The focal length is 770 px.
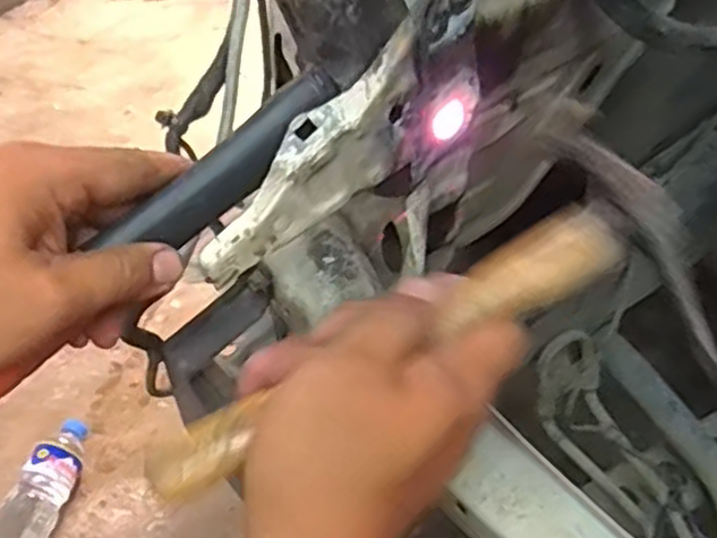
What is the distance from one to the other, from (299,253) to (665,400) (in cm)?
37.3

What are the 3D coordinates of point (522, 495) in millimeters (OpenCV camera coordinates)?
(83, 114, 383)

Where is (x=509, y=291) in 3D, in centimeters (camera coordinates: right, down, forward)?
(6.1, 1.0, 31.8)

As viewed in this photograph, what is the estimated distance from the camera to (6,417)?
1026 millimetres

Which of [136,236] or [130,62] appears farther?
[130,62]

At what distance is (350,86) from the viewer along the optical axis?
35.4 centimetres

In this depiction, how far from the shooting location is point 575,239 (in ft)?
1.056

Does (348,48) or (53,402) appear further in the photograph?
(53,402)

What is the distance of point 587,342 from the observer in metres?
0.652

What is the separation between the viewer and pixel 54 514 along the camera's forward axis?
866 mm

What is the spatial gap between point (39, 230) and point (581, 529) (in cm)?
28.4

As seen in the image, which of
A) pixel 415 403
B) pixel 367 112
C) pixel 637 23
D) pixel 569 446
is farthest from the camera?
pixel 569 446

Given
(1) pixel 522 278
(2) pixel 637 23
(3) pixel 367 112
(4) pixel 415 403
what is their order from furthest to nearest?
(2) pixel 637 23 > (3) pixel 367 112 > (1) pixel 522 278 > (4) pixel 415 403

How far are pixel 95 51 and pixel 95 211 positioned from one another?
1.289m

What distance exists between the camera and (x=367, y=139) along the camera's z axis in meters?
0.358

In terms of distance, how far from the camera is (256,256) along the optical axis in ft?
1.158

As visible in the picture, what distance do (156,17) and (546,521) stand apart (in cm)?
146.4

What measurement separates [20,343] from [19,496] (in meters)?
0.636

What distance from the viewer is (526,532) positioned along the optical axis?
1.217 feet

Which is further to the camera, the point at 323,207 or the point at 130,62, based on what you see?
the point at 130,62

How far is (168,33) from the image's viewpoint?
1554 millimetres

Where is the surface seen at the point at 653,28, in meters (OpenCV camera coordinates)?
(0.183, -0.148, 0.505)

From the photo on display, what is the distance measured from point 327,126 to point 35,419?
0.807 m
